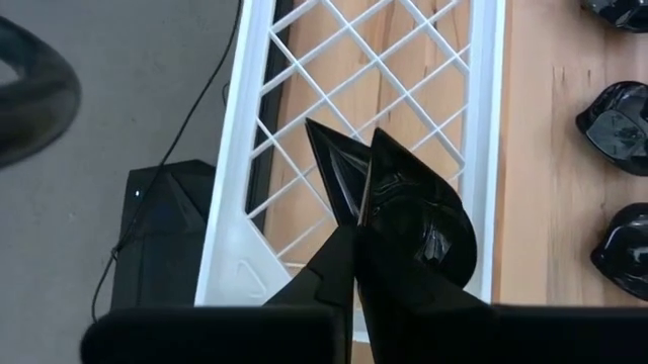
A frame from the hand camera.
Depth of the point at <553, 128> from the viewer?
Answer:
About 326 mm
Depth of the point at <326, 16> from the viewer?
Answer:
About 333 mm
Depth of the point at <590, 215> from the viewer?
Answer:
About 317 mm
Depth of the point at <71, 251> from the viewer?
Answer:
About 1086 mm
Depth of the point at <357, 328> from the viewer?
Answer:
About 147 mm
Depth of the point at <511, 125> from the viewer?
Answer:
About 326 mm
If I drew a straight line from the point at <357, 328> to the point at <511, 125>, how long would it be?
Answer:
About 277 mm
